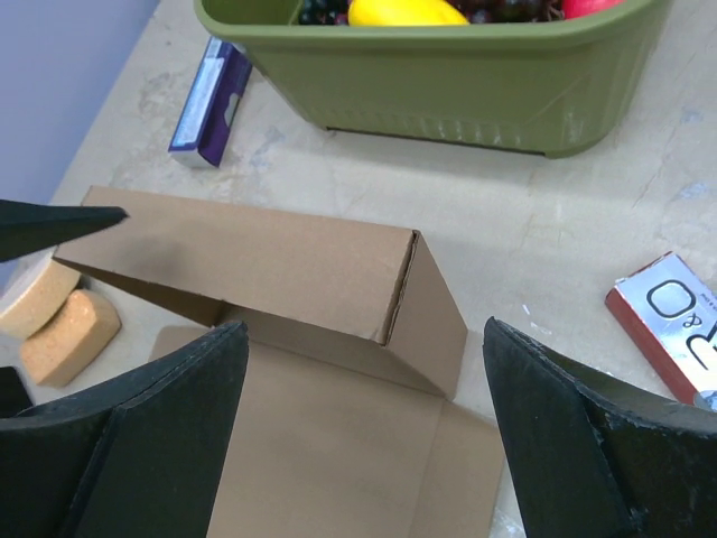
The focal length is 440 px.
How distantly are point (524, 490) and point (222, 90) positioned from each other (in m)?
0.556

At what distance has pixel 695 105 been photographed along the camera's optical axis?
14.39 inches

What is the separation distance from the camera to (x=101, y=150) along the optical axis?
2.105ft

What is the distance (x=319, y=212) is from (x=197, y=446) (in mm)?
376

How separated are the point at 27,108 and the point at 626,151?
755mm

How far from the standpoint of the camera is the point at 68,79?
65.3 cm

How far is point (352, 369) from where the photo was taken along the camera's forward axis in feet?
1.308

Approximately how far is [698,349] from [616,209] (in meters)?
0.133

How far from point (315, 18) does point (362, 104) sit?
15.2 centimetres

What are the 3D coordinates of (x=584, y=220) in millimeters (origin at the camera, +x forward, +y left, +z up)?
(368, -182, 47)

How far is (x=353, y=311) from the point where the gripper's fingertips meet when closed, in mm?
61

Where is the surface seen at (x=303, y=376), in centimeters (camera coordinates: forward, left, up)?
(41.2, 6.0, -9.4)

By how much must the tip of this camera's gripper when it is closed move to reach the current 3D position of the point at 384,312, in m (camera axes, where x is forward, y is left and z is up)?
(0.055, -0.009, 0.001)

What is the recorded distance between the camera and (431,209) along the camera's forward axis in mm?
422

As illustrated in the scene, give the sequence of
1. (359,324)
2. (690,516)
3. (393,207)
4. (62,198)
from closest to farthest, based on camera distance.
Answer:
(690,516)
(359,324)
(393,207)
(62,198)

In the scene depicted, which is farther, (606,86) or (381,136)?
(381,136)

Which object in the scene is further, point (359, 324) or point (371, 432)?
point (371, 432)

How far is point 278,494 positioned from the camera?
38.4 cm

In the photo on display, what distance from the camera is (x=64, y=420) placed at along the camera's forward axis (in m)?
0.064

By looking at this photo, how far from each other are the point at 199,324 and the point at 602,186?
1.316 ft

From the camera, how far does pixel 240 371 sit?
142mm

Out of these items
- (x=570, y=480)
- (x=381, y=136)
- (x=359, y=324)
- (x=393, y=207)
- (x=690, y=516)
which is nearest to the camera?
(x=690, y=516)

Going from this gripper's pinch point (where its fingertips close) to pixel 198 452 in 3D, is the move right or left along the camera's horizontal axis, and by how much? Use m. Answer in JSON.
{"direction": "left", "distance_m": 0.040}

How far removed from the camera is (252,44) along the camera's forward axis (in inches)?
14.16

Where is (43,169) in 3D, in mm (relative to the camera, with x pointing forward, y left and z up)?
(647, 482, 158)

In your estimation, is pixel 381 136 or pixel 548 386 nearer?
pixel 548 386

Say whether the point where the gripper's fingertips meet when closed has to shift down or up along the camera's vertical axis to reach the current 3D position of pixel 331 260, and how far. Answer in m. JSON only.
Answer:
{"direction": "up", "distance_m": 0.026}
